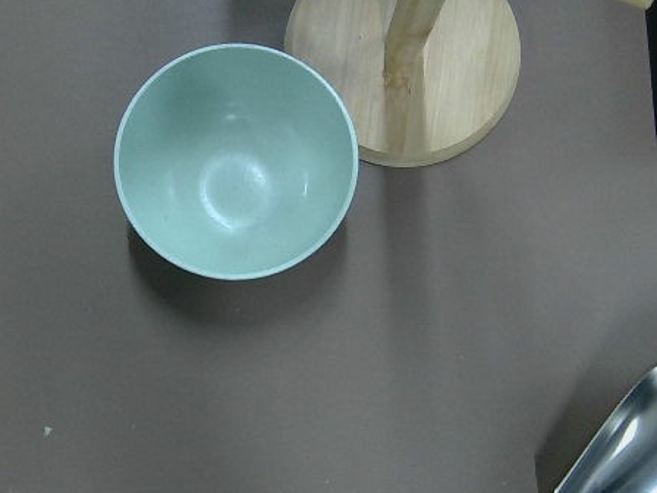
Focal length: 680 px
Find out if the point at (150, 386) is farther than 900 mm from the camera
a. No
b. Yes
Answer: a. No
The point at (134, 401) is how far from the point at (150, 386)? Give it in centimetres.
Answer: 1.3 cm.
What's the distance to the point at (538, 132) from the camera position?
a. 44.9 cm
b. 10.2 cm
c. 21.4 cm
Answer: a. 44.9 cm
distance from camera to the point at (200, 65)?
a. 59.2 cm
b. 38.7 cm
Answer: b. 38.7 cm
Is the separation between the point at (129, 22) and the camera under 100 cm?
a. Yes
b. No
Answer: a. Yes
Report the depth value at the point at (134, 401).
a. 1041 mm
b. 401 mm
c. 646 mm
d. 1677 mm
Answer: b. 401 mm
